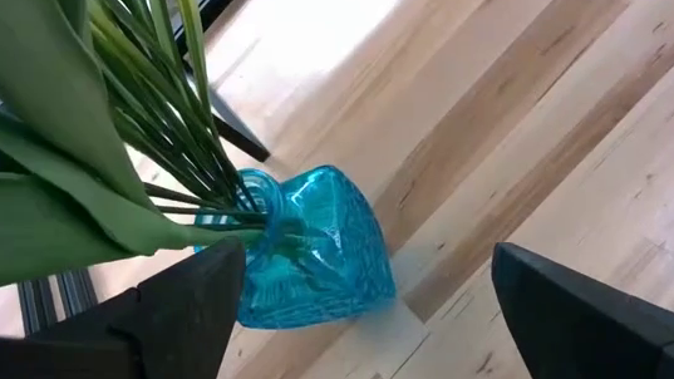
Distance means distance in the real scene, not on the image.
**Question:** Any idea how far the point at (370, 339) is from the point at (337, 207)?
**Answer:** approx. 101 mm

**Question:** What's the camera's distance to the point at (337, 207)?
**Answer:** approx. 193 mm

**Question:** If I'm looking through this camera, how far away is the point at (265, 360)?
**Answer:** approx. 276 mm

